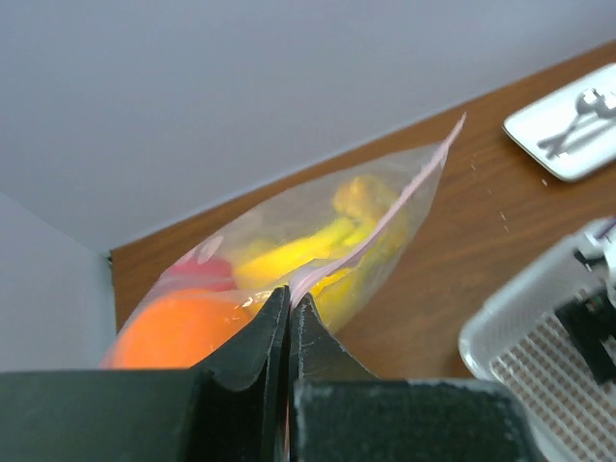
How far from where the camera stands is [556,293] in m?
0.493

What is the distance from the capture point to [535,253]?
1.799ft

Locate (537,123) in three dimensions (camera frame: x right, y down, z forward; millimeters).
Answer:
(381, -189, 634)

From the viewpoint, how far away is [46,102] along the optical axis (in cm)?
47.2

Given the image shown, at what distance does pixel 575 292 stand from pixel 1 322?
753 mm

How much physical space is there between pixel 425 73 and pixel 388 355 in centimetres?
46.6

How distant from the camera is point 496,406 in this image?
0.031 meters

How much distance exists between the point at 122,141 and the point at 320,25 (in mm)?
332

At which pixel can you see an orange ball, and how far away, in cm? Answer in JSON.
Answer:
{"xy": [178, 327], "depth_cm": 16.0}

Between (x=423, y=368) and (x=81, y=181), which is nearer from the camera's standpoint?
(x=423, y=368)

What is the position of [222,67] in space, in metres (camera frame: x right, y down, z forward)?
(-0.126, -0.228, 0.512)

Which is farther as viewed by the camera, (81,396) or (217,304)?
(217,304)

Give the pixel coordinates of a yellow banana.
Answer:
(298, 255)

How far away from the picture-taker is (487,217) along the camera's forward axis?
1.944 ft

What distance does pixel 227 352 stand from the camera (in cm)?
8.4

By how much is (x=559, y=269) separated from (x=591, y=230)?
4.00 inches

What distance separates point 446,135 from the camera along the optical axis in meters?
0.687

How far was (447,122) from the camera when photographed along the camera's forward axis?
2.298ft

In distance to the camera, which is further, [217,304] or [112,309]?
[112,309]
